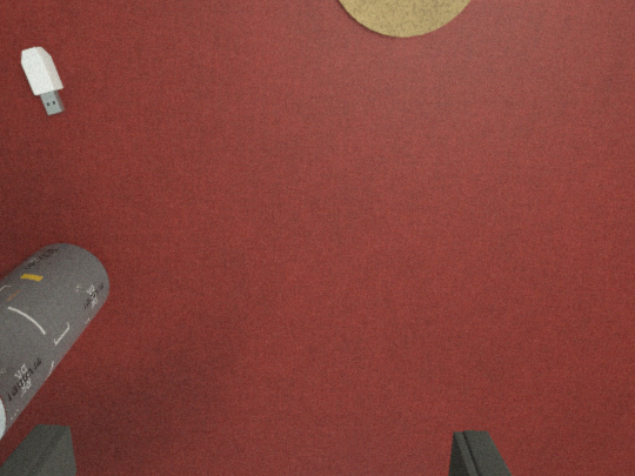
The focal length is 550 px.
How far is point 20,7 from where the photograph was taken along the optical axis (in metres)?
0.296

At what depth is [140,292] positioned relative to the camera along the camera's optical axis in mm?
359

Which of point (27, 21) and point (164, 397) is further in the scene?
point (164, 397)

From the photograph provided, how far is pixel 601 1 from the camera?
0.973ft

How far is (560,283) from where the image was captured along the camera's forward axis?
359mm

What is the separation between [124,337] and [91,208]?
0.303 ft

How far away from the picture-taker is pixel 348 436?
40.2 cm

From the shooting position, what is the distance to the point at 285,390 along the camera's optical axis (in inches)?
15.26

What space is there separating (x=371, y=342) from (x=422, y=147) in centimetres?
13.7

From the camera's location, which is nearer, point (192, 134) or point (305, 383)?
point (192, 134)

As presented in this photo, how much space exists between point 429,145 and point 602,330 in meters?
0.179

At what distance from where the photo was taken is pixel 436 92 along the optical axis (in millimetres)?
314

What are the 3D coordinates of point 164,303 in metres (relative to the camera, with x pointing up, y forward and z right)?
(-0.043, 0.362, -0.101)

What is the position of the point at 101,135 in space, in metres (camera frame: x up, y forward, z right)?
(0.061, 0.322, -0.128)

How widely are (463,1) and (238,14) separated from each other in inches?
4.87

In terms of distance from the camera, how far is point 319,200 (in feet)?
1.106

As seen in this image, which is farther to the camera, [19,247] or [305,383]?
[305,383]

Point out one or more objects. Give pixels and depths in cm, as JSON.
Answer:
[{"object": "plug", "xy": [42, 78], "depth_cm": 29.7}, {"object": "can", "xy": [13, 343], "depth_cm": 25.1}]
